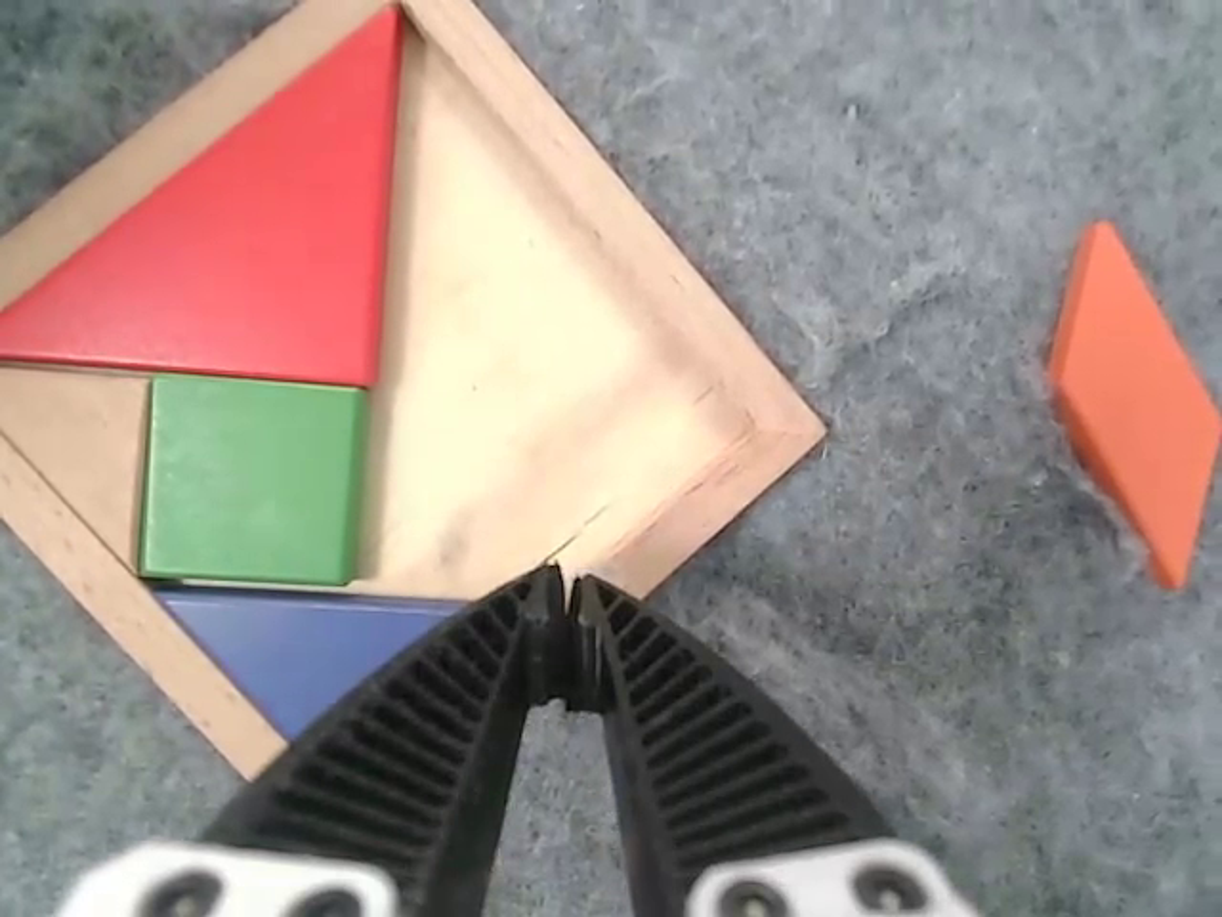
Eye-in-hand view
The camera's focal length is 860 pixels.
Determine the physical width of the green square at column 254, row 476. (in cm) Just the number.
3.8

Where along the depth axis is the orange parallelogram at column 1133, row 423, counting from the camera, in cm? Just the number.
17.5

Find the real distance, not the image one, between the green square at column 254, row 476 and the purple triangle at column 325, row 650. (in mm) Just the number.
34

